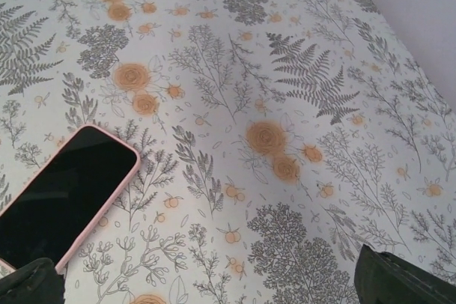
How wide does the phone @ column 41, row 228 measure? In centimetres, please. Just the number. 7.5
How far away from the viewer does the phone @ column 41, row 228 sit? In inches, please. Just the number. 11.3
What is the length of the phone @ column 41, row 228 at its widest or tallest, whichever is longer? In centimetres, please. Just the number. 14.9
